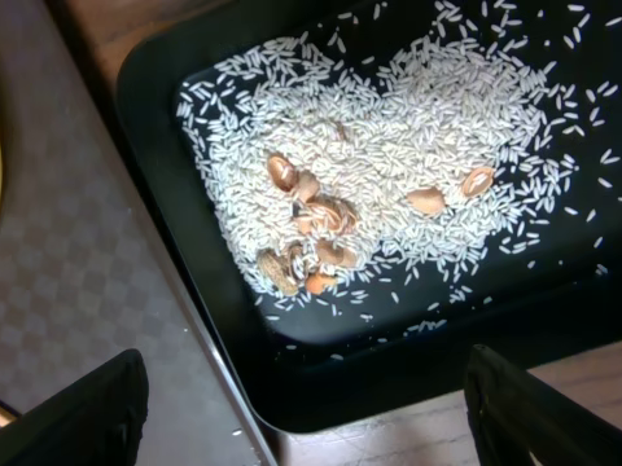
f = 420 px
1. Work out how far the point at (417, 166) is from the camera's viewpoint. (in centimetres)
20.5 cm.
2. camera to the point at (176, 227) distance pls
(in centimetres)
20.9 cm.
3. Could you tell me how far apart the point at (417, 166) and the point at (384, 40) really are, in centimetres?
6.0 cm.
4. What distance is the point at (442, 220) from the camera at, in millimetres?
212 mm.
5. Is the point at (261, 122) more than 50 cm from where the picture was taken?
No.
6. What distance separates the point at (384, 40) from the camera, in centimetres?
19.5 cm.
